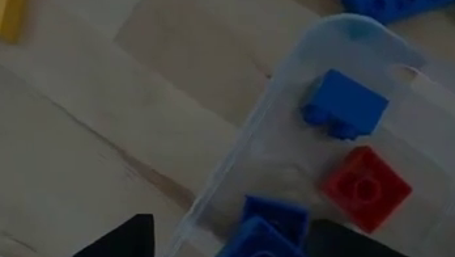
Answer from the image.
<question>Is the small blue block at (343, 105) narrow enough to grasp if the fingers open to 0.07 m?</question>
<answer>yes</answer>
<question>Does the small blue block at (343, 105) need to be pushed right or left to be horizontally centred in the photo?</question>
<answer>left</answer>
